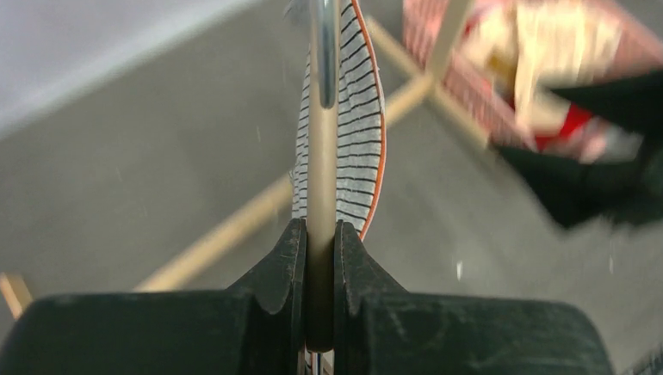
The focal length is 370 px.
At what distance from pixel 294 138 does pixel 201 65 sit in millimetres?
191

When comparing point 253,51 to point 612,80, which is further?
point 253,51

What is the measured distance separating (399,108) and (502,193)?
0.572 feet

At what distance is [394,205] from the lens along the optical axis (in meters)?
0.490

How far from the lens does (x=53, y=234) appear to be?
0.488m

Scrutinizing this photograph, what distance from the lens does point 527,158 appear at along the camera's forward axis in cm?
24.3

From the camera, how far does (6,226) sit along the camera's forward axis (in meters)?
0.493

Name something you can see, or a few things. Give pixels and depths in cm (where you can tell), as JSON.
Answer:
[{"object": "wooden hanger", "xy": [322, 158]}, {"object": "striped shorts", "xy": [361, 124], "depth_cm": 17.7}, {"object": "metal clip", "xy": [326, 29], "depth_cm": 12.6}]

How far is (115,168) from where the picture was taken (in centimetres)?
51.3

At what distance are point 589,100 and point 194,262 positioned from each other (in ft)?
1.366

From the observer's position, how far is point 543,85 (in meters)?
0.271

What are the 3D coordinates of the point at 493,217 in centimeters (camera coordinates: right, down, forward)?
(20.9, 3.8, 48.3)

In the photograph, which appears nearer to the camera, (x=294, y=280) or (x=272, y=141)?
(x=294, y=280)

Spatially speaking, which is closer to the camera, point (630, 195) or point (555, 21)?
point (630, 195)

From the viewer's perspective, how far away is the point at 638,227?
213 millimetres

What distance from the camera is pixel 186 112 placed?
53.6cm

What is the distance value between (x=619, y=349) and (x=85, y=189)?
704mm

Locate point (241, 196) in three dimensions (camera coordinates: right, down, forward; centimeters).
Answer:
(-12.1, 1.2, 49.8)
